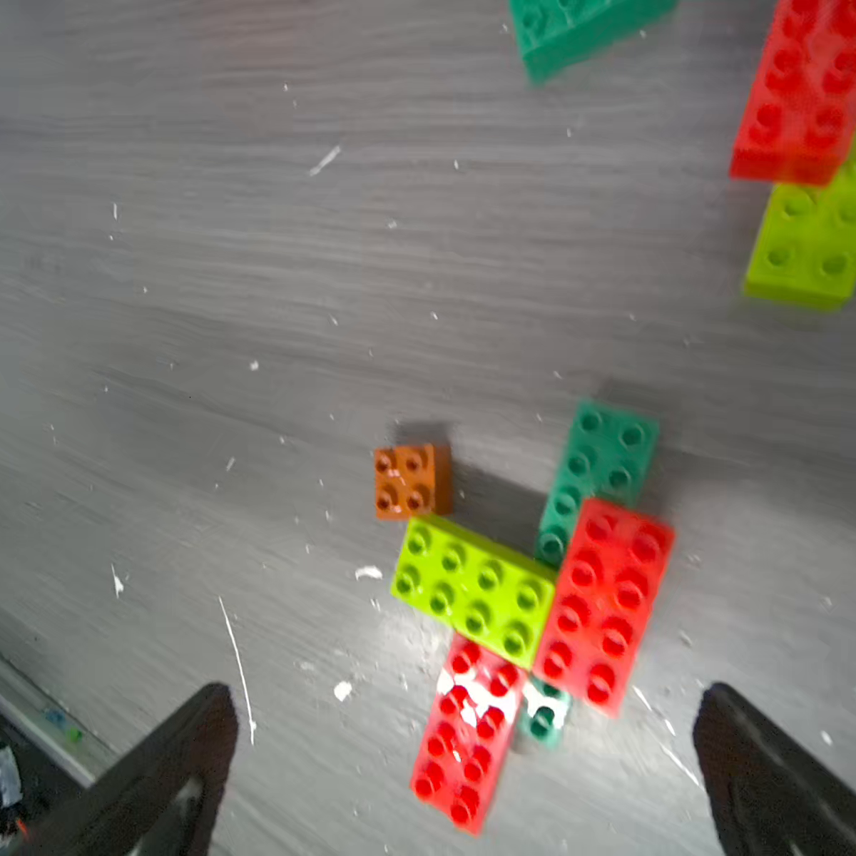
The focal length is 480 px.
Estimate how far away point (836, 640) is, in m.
0.170
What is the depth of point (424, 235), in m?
0.245
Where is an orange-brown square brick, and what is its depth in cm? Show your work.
Position in the image: (410, 471)
Edge pixels: (375, 483), (450, 480)
Span in the image = sqrt((450 - 375)**2 + (483 - 480)**2) = 75 px
Physical span ~ 3.6 cm
Depth = focal length * physical span / span in the image = 480 * 3.6 / 75 = 23.0 cm
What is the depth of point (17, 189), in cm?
41.0
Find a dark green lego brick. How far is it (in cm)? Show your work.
Position in the image: (610, 447)
Edge pixels: (556, 478), (634, 503)
Span in the image = sqrt((634 - 556)**2 + (503 - 478)**2) = 82 px
Physical span ~ 3.1 cm
Depth = focal length * physical span / span in the image = 480 * 3.1 / 82 = 18.1 cm
